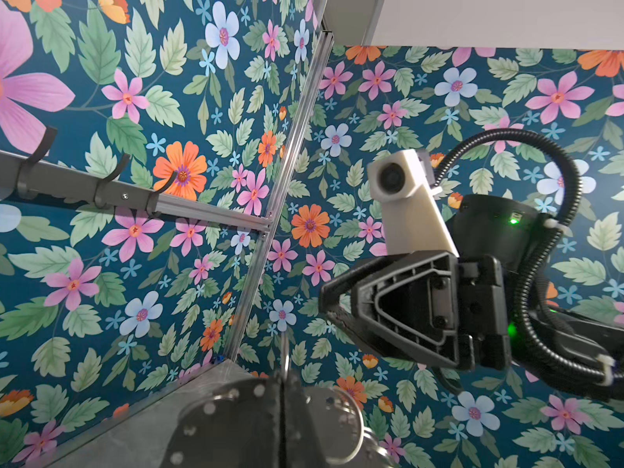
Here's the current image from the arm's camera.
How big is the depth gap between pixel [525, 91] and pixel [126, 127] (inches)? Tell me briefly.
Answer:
By about 10.9 in.
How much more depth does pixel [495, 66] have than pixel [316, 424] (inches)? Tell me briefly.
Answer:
By about 21.4 in.
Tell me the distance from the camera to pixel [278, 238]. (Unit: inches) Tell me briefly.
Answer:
Maybe 31.7 in.
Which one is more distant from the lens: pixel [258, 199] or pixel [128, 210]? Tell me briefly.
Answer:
Probably pixel [258, 199].
